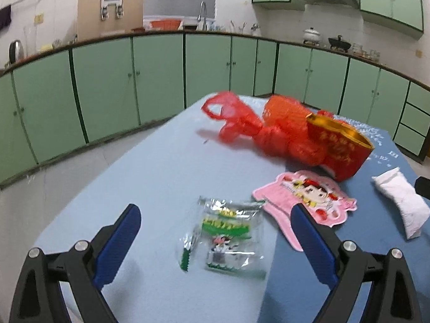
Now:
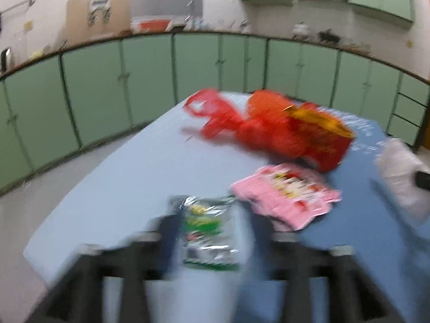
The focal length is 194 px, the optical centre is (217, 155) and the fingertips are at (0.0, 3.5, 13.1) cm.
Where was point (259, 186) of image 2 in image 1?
[280, 193]
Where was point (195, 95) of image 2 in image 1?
[213, 98]
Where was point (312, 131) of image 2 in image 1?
[332, 140]
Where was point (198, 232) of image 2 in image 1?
[225, 236]
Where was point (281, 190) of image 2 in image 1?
[302, 197]
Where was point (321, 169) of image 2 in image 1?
[338, 178]
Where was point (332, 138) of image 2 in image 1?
[350, 147]
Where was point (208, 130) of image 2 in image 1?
[225, 134]
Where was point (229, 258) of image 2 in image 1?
[255, 264]
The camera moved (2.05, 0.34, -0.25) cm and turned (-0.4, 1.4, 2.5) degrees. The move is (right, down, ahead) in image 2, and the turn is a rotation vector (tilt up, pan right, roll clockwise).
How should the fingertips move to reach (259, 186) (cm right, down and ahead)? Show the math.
In image 1: (280, 193)
Lens distortion: too large to triangulate
Estimated depth ≈ 21.1 cm
Right of the camera ≈ 4.7 cm
Down from the camera ≈ 3.5 cm
Offset = (right, down, depth) - fingertips = (4.7, 3.5, 21.1) - (0.0, 3.5, 13.1) = (4.7, 0.0, 8.0) cm
Between the fingers? no
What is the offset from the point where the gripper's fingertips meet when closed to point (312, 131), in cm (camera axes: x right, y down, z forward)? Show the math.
In image 1: (332, 140)
Lens distortion: too large to triangulate
Estimated depth ≈ 21.5 cm
Right of the camera ≈ 11.7 cm
Down from the camera ≈ -2.8 cm
Offset = (right, down, depth) - fingertips = (11.7, -2.8, 21.5) - (0.0, 3.5, 13.1) = (11.7, -6.3, 8.4) cm
Between the fingers? no
